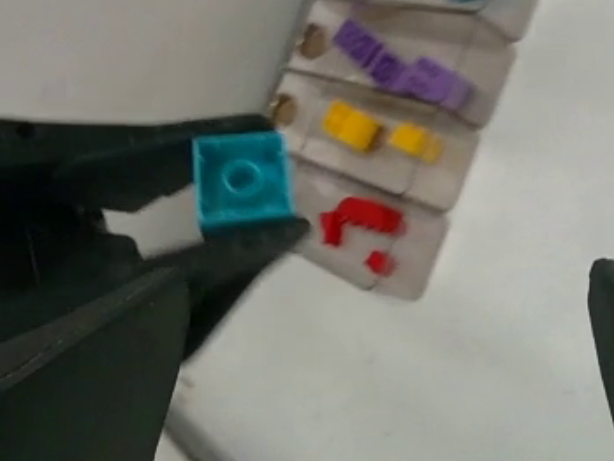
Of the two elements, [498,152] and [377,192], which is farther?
[377,192]

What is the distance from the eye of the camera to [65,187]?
26.5 centimetres

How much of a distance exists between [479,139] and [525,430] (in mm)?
235

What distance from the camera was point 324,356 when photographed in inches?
25.56

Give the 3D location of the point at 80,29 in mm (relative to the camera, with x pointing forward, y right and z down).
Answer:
(746, -232, -209)

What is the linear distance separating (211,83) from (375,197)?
1.030 ft

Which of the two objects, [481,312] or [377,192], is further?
[377,192]

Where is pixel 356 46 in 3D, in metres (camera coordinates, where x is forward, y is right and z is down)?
(0.680, 0.049, -0.182)

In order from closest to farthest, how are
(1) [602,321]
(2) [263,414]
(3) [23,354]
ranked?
(3) [23,354]
(1) [602,321]
(2) [263,414]

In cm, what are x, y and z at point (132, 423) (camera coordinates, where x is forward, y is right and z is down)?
(12.7, -2.9, 3.3)

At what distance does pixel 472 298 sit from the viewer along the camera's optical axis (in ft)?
1.78

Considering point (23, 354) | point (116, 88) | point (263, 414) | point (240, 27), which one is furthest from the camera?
point (240, 27)

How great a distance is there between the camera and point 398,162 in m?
0.63

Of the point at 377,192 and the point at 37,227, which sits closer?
the point at 37,227

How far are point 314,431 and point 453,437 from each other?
152mm

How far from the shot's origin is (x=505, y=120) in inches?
21.89

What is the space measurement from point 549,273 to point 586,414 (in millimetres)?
102

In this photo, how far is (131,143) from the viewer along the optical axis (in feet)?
0.85

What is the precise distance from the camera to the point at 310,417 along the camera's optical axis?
64.5cm

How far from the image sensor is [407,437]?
560mm

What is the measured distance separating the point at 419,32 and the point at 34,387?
612mm

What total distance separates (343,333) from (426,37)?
0.29m

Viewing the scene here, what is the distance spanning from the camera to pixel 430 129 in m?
0.56
